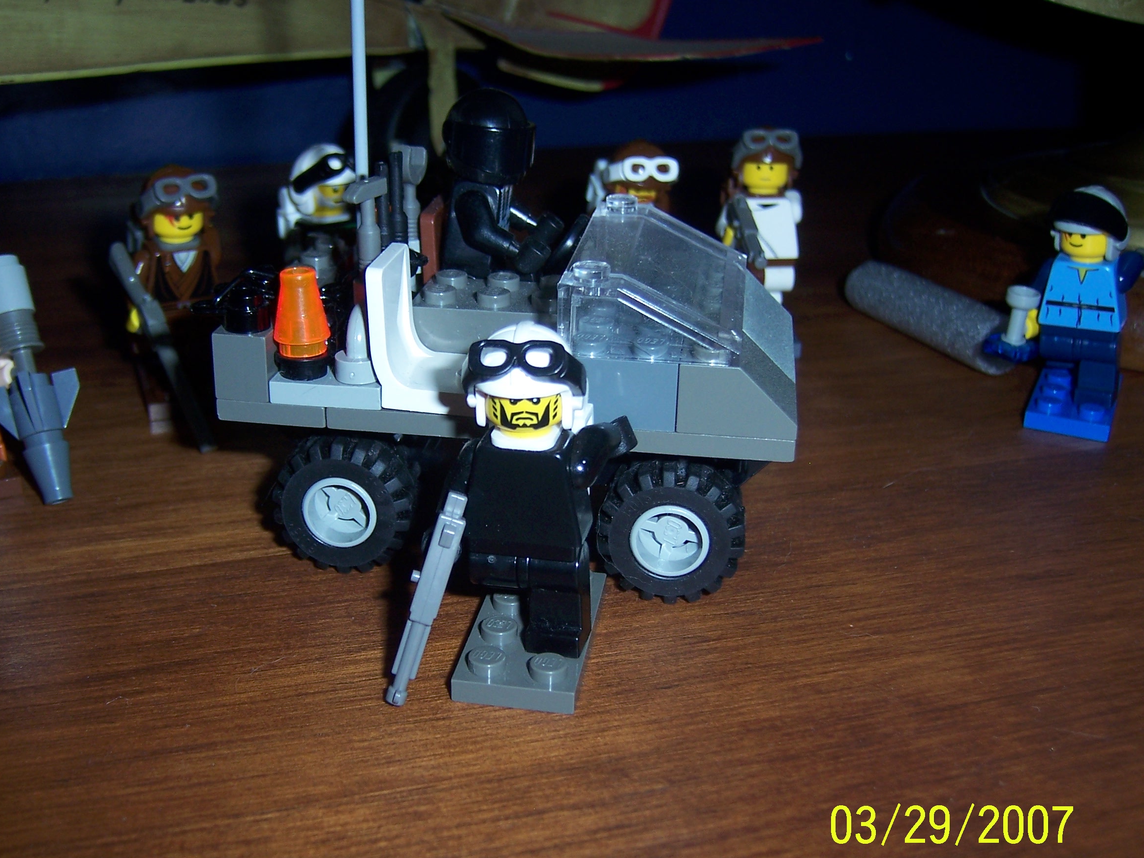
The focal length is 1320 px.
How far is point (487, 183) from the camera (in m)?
0.196
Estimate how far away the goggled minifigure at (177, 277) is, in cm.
26.5
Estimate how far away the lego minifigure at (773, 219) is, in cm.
30.2
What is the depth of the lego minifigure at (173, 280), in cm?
26.5
